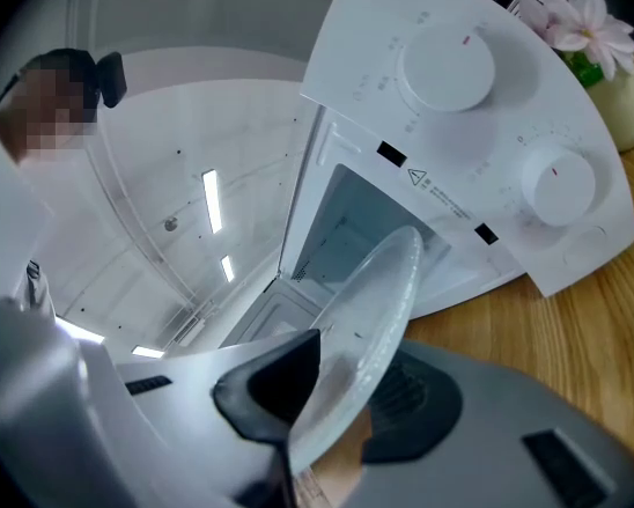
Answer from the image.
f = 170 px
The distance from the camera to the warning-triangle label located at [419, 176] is 4.3 inches.
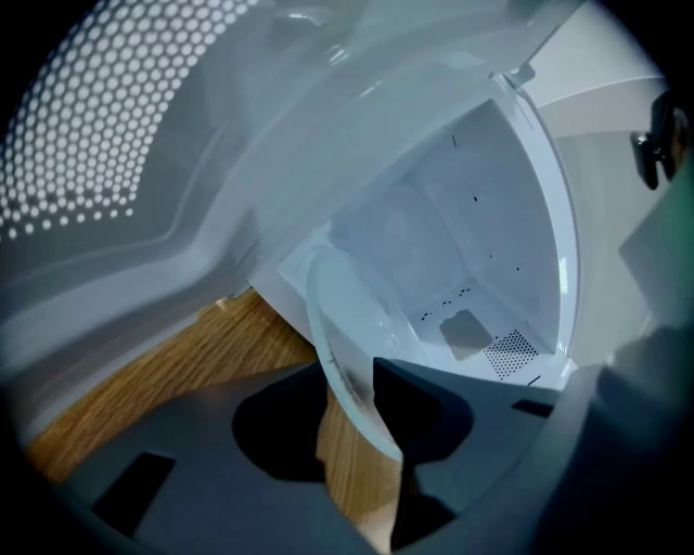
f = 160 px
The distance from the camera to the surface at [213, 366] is 2.9 inches.
